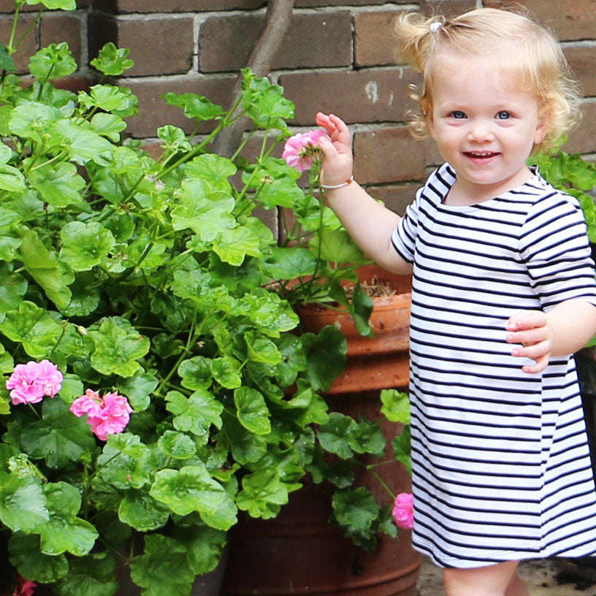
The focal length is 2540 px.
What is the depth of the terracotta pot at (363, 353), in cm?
442.8
